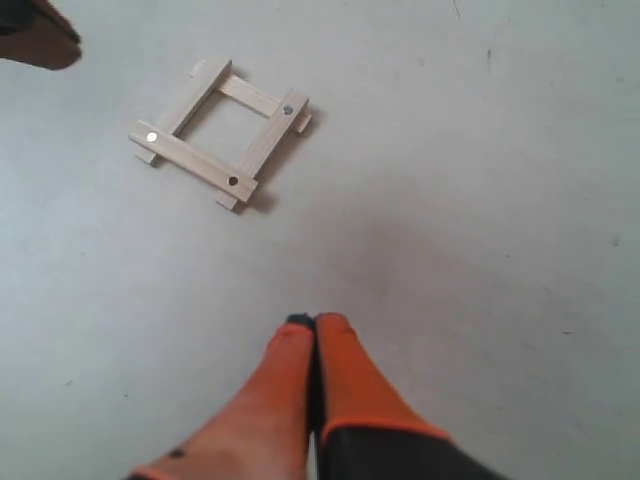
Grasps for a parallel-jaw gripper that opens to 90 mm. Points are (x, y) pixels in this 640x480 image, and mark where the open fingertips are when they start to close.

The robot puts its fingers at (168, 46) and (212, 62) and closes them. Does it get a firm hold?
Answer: No

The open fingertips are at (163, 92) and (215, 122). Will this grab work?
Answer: Yes

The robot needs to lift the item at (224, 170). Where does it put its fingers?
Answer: [[167, 99], [207, 121]]

